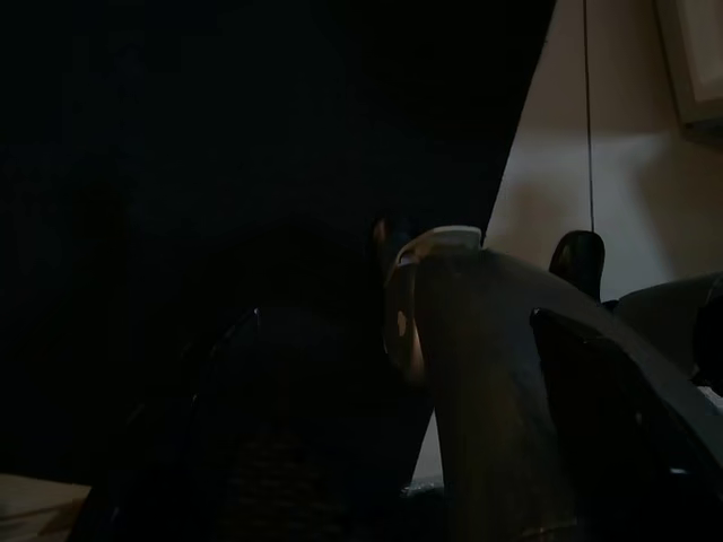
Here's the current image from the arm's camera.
Measured from the camera, the spot at 123,198 is 566 mm away.
The photo places the spot at 440,206 at a depth of 608 mm.
The distance from the camera to the spot at 157,225 is 573 mm.
The actual distance between the spot at 205,194 and the spot at 157,225 is close to 73 mm.
The spot at 205,194 has a depth from the camera of 574 mm.
In this image, the depth of the spot at 588,251 is roughly 619 mm.
